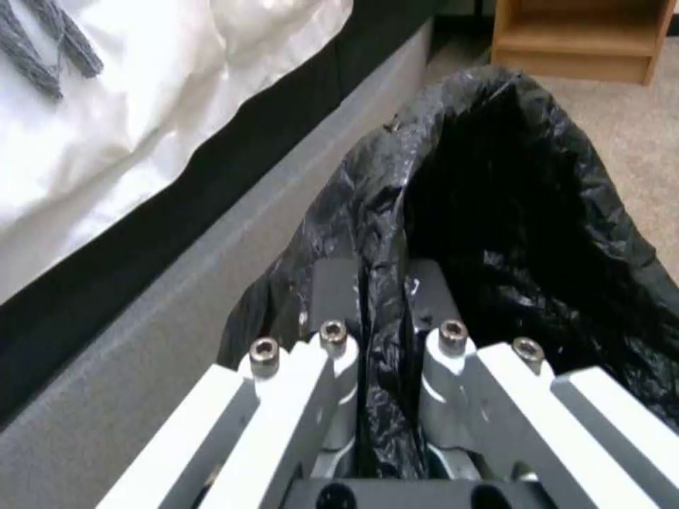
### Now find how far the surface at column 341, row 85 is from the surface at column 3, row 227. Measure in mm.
470 mm.

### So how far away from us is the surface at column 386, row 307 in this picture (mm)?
105 mm.

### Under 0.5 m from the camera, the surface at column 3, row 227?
Yep.

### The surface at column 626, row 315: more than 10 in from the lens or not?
Nope.

